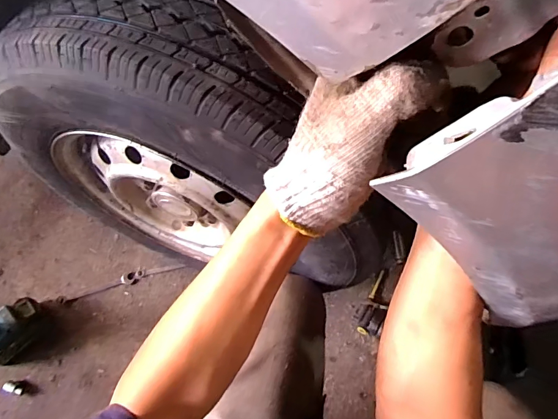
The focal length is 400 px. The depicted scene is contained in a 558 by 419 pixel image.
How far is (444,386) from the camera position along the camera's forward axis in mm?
319

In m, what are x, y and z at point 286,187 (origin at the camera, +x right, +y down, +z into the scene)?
(0.004, -0.014, 0.238)

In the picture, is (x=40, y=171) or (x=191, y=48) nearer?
(x=191, y=48)

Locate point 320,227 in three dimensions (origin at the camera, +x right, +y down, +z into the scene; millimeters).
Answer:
(26, 10, 258)

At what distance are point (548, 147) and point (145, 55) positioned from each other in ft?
0.99

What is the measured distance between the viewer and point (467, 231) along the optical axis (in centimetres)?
22.7

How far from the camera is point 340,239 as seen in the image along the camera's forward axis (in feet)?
1.52

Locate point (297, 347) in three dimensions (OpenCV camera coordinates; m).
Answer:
(0.022, 0.181, 0.545)

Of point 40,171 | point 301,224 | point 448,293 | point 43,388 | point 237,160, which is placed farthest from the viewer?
point 43,388

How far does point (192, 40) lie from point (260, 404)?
42.1cm

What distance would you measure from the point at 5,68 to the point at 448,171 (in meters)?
0.46

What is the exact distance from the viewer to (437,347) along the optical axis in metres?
0.32

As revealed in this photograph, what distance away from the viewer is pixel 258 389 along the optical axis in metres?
0.51

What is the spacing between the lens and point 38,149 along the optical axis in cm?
56.6

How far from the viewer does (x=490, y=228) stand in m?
0.22

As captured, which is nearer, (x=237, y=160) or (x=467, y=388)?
(x=467, y=388)

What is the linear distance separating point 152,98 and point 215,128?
0.209ft

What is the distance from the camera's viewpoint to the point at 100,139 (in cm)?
52.4

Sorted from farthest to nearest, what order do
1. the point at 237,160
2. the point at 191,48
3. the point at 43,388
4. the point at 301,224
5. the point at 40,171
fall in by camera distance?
the point at 43,388, the point at 40,171, the point at 237,160, the point at 191,48, the point at 301,224

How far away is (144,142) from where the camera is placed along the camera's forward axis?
41.1cm

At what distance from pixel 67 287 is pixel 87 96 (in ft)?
2.38

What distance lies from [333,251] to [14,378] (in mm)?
780

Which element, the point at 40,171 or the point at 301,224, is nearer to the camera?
the point at 301,224
